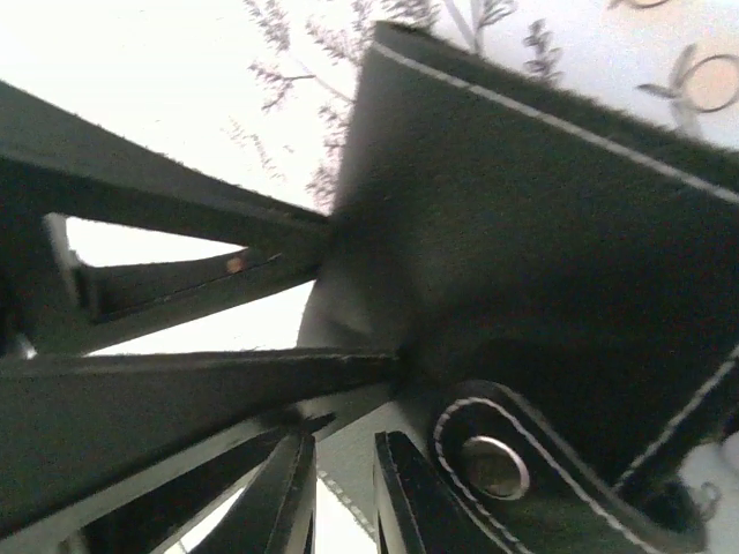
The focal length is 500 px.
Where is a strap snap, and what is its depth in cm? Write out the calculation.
Position in the image: (494, 464)
Edge pixels: (462, 450), (528, 487)
Span in the image = sqrt((528 - 462)**2 + (487 - 450)**2) = 76 px
Actual span ~ 1.1 cm
Distance = focal length * actual span / span in the image = 500 * 1.1 / 76 = 7.2 cm
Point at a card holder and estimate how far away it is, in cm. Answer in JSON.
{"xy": [566, 231], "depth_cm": 6.3}
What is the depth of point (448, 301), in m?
0.082
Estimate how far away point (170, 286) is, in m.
0.118
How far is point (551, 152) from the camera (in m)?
0.063
